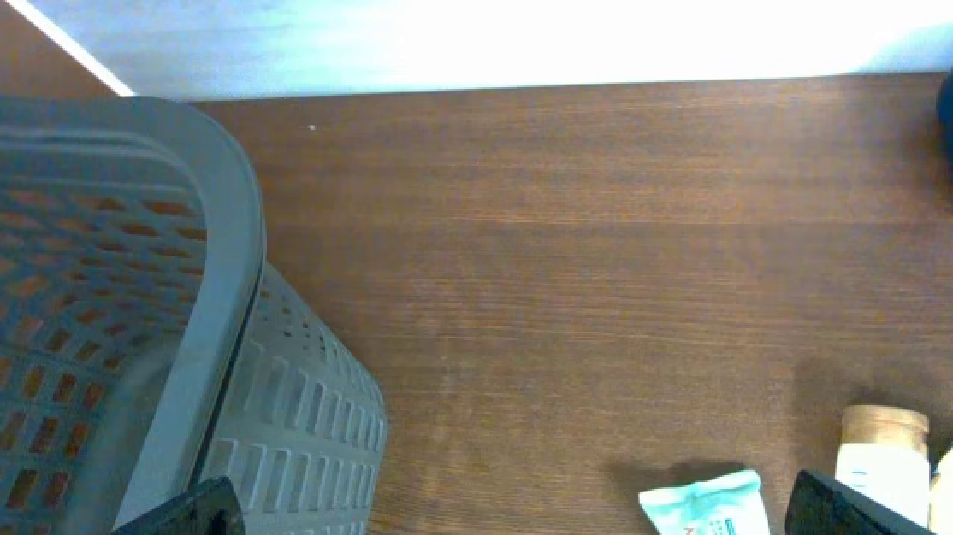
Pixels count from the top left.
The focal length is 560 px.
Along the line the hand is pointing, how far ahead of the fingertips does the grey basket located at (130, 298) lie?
Approx. 28.9 centimeters
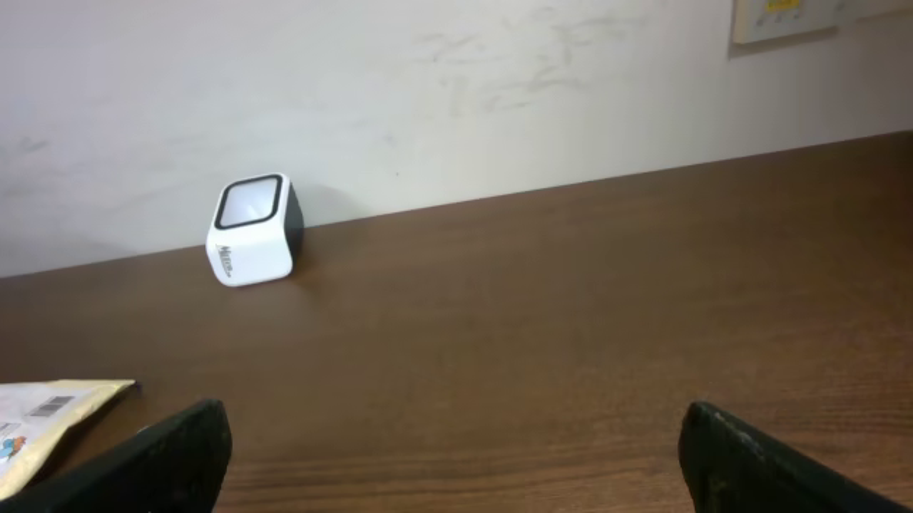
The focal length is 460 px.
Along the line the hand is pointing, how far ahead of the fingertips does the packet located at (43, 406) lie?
Approx. 18.9 centimeters
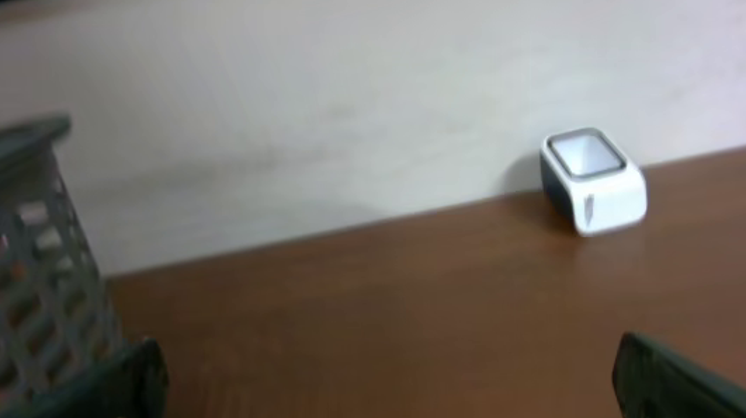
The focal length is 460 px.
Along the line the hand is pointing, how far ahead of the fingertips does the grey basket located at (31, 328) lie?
Approx. 13.1 centimeters
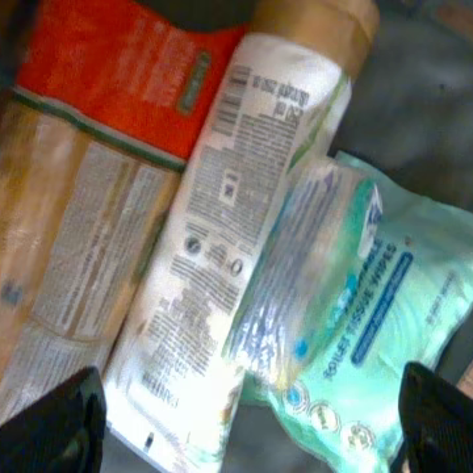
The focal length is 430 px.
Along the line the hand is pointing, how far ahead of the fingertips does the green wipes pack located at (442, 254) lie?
Approx. 7.8 centimeters
